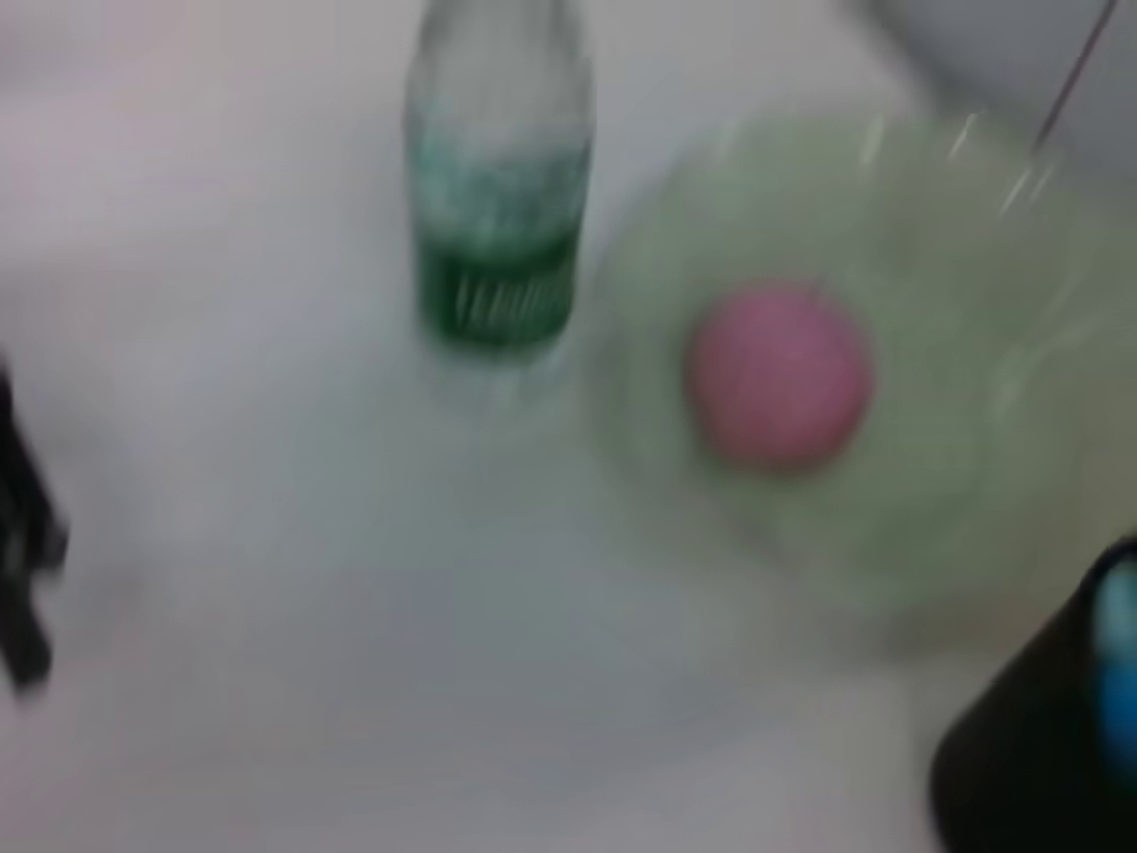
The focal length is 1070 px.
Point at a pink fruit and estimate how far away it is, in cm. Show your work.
Pixel: (779, 368)
Endpoints: (745, 291), (813, 462)
Apparent size = √((813 − 745)² + (462 − 291)²) = 184 px
Physical size ≈ 6.3 cm
Depth = focal length × physical size ÷ apparent size = 1070 × 6.3 ÷ 184 = 36.6 cm
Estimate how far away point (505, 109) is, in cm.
30.4
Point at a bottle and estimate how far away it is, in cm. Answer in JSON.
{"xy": [500, 87], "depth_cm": 30.0}
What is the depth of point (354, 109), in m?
0.49
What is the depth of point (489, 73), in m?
0.30
